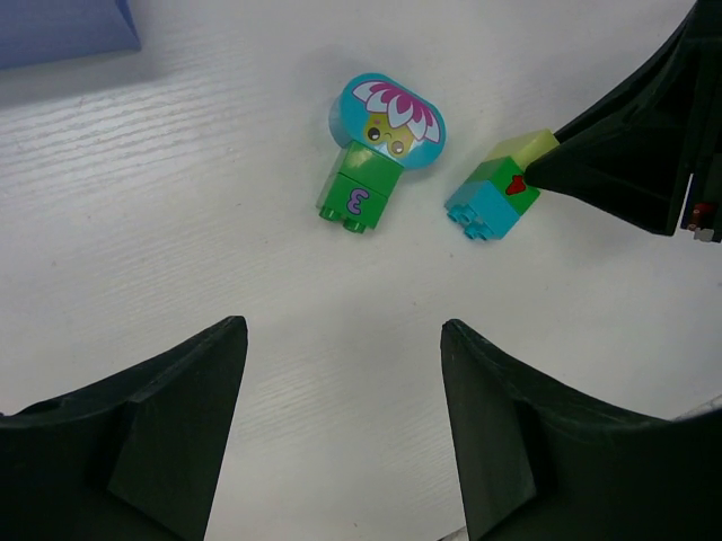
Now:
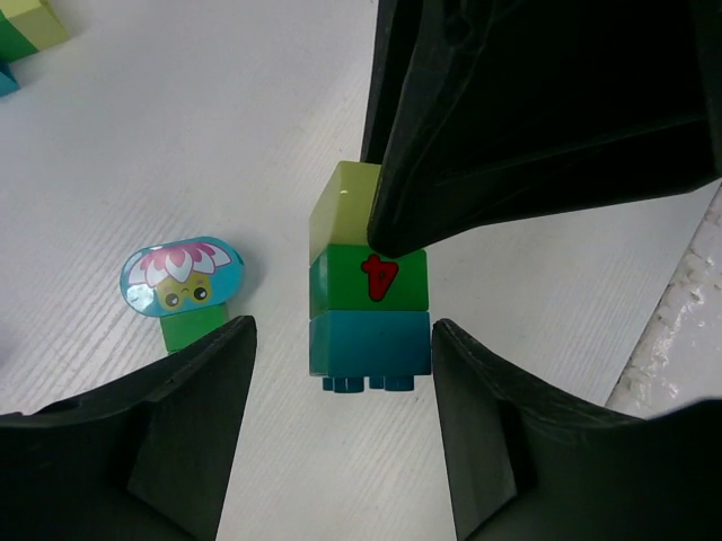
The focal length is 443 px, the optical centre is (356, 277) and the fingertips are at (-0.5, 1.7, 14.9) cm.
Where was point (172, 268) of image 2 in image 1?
[392, 109]
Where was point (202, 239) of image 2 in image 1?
[431, 107]
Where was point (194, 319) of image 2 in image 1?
[378, 163]
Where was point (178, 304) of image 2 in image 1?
[375, 142]
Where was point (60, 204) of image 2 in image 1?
out of view
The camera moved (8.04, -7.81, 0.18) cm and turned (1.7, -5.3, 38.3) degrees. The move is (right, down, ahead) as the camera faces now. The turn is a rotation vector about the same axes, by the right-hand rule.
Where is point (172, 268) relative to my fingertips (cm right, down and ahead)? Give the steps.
In image 1: (392, 109)
Lens distortion: small
Without the rotation = (392, 109) rotated by (-1.7, 5.3, -38.3) degrees = (323, 124)
Shift in x = 323 - 172 = 151 px
Pixels from centre = 323 - 356 = -33 px
Depth = (focal length * move right - pixels from centre * move ahead) / shift = (443 * 8.04 - (-33) * 0.18) / 151 = (3561.72 - (-5.94)) / 151 = 3567.66 / 151 = 23.6 cm
Right of the camera = (x - centre x) * depth / focal length = (172 - 356) * 23.6 / 443 = -9.8 cm
Down from the camera = (y - centre y) * depth / focal length = (268 - 277) * 23.6 / 443 = -0.5 cm
From the fingertips = (right, down, depth) - fingertips = (-9.8, -0.5, 23.6) - (-0.5, 1.7, 14.9) = (-9.3, -2.2, 8.7) cm
Between the fingers? no
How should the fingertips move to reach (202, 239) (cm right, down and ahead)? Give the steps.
In image 1: (431, 107)
Lens distortion: small
Without the rotation = (431, 107) rotated by (-1.7, 5.3, -38.3) degrees = (352, 97)
Shift in x = 352 - 202 = 150 px
Pixels from centre = 352 - 356 = -4 px
Depth = (focal length * move right - pixels from centre * move ahead) / shift = (443 * 8.04 - (-4) * 0.18) / 150 = (3561.72 - (-0.72)) / 150 = 3562.44 / 150 = 23.7 cm
Right of the camera = (x - centre x) * depth / focal length = (202 - 356) * 23.7 / 443 = -8.2 cm
Down from the camera = (y - centre y) * depth / focal length = (239 - 277) * 23.7 / 443 = -2.0 cm
From the fingertips = (right, down, depth) - fingertips = (-8.2, -2.0, 23.7) - (-0.5, 1.7, 14.9) = (-7.7, -3.7, 8.8) cm
Between the fingers? no
